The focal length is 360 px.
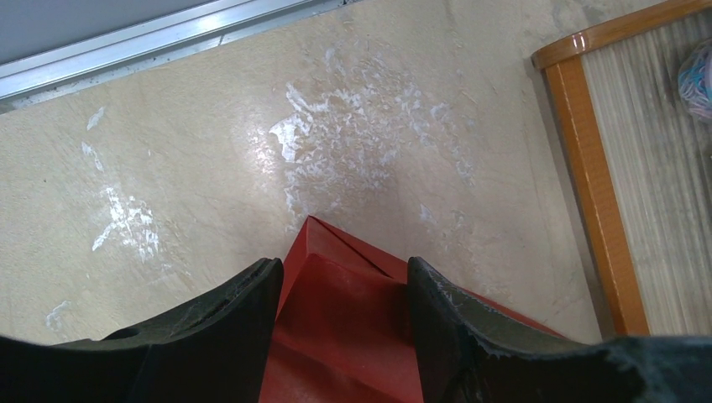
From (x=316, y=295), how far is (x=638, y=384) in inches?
5.96

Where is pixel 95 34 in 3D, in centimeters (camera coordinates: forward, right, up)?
(21.1, -15.7, 10.1)

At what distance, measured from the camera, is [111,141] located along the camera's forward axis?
0.19 meters

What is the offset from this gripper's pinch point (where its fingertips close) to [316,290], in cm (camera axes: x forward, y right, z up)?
(2.5, -1.4, -1.7)

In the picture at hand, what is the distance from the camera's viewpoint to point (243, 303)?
3.89 inches

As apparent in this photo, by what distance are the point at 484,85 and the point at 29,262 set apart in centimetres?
27.6

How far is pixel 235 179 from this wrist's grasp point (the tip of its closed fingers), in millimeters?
93

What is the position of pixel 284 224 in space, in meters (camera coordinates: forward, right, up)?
(0.210, -0.045, -0.011)

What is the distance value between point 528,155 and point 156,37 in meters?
0.24

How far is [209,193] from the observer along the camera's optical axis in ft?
0.66

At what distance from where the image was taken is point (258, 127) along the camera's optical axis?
0.668 ft

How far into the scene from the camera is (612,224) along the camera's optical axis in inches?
8.86

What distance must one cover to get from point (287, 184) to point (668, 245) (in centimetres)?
26.7

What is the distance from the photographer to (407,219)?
0.22m

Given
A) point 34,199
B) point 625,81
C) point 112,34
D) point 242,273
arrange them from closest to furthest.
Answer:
1. point 242,273
2. point 34,199
3. point 112,34
4. point 625,81

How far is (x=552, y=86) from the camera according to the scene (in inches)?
8.34

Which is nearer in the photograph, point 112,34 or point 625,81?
point 112,34

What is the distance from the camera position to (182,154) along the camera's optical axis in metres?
0.20

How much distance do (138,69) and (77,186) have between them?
7.5 centimetres

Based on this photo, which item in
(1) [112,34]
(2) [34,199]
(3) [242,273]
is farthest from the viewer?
(1) [112,34]

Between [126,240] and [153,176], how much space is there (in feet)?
0.12

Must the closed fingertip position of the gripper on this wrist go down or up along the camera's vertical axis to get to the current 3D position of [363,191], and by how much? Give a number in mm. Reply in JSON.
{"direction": "up", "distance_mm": 32}

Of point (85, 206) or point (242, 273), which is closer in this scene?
point (242, 273)

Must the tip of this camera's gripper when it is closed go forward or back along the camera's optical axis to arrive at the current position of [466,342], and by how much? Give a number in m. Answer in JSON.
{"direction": "back", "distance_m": 0.078}

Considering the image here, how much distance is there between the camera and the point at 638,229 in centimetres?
24.7

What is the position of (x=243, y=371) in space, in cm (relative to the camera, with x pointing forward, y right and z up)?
(9.9, -3.3, -4.6)

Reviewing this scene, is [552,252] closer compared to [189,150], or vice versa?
[189,150]
